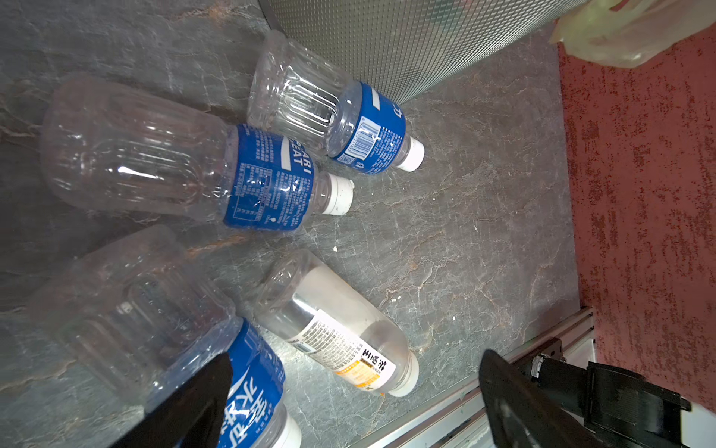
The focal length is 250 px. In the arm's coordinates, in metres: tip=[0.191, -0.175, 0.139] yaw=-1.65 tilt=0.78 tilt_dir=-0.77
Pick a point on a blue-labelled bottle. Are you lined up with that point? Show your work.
Blue-labelled bottle: at (132, 151)
Going straight down, the gripper lands at: (282, 317)
Error right in the image ≈ -0.079 m
Error up in the image ≈ 0.084 m
Image right, in the arm's axes = (cos(yaw), sin(yaw)) = (cos(-1.65), sin(-1.65)) = (-0.079, -0.997)
Image up, in the arm's axes = (-sin(yaw), cos(yaw)) = (0.997, -0.079)
Move = error right × image right + error up × image up = -0.079 × (-0.079, -0.997) + 0.084 × (0.997, -0.079) = (0.090, 0.072) m
Goal = tip + move = (0.191, -0.175) + (0.090, 0.072) = (0.281, -0.103) m
Distance to move = √(0.090² + 0.072²) = 0.115 m
Lined up (within 0.02 m)? 0.115 ≥ 0.02, so no
